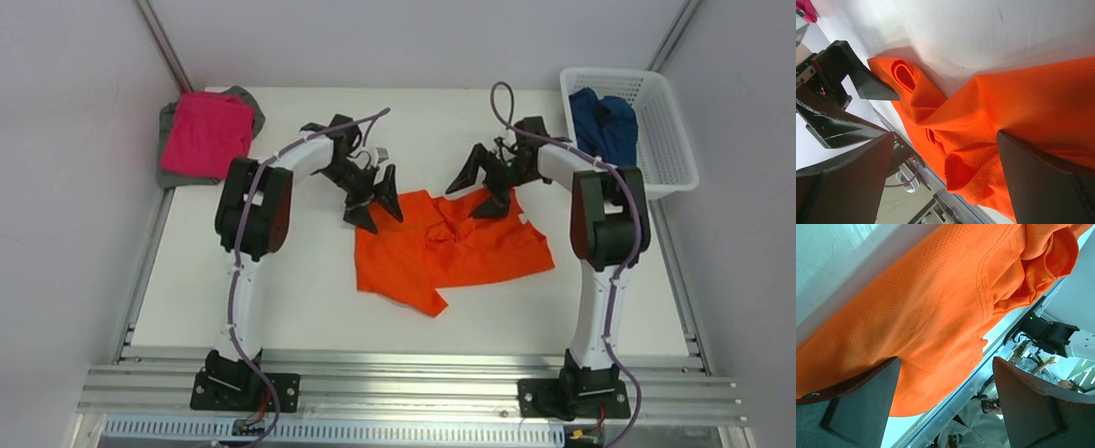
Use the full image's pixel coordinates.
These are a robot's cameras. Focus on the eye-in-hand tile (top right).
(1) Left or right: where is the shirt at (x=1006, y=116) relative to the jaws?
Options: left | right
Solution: right
